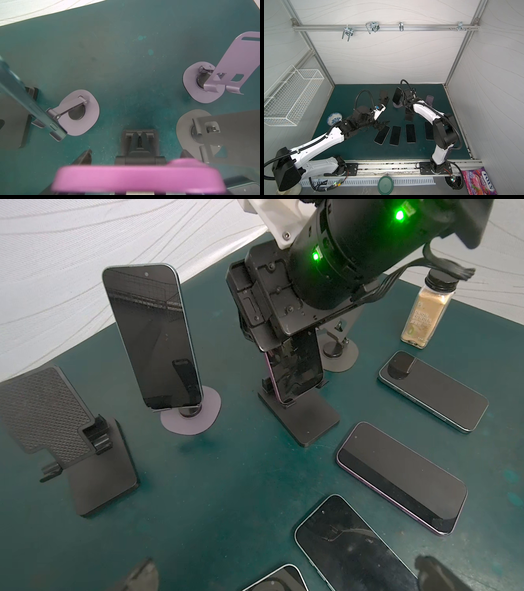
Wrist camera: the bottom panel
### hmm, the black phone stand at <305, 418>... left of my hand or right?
right

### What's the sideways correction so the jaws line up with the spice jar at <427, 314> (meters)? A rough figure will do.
0.22 m to the right

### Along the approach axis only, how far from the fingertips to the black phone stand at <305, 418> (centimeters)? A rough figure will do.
approximately 27 cm

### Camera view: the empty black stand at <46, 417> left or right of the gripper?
left

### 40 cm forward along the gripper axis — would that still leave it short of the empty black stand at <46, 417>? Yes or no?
no

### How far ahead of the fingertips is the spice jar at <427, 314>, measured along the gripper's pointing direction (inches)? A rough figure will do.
approximately 14 in

